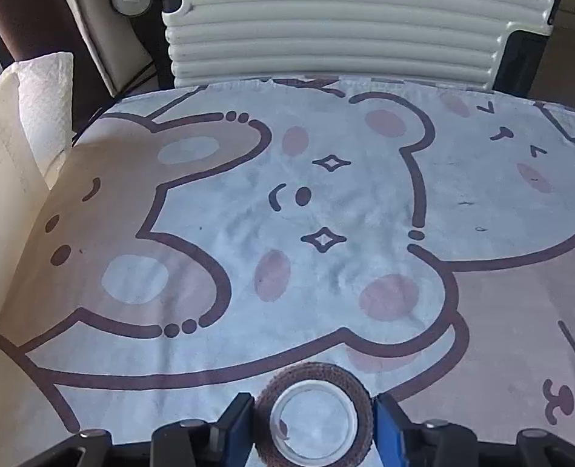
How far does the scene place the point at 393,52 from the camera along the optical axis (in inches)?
20.08

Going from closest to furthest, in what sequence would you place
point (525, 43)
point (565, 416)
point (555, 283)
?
point (565, 416) < point (555, 283) < point (525, 43)

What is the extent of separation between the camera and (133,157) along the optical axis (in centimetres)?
47.3

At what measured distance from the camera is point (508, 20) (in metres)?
0.460

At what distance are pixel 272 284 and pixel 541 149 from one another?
14.15 inches

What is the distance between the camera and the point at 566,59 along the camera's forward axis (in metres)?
1.016

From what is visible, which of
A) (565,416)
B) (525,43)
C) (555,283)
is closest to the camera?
(565,416)

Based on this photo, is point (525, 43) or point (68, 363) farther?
point (525, 43)

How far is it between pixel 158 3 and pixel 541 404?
0.550 meters

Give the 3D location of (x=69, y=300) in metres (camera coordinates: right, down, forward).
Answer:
(-0.191, 0.052, 0.362)

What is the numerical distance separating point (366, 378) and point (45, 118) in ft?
1.369

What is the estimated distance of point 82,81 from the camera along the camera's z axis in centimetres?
50.2

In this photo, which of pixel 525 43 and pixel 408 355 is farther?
pixel 525 43

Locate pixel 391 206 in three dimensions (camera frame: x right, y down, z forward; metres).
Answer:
(0.094, -0.026, 0.408)

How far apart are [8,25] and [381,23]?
42.0 cm

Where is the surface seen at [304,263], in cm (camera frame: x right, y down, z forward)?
(1.4, 2.4, 36.8)

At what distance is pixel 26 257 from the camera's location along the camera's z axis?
1.313 feet

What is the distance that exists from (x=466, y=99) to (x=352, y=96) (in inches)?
5.60

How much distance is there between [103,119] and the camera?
527 millimetres

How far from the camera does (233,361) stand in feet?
1.036

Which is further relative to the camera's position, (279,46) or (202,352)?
(279,46)

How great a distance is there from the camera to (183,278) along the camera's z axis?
0.364 m

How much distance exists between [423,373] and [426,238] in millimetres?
128
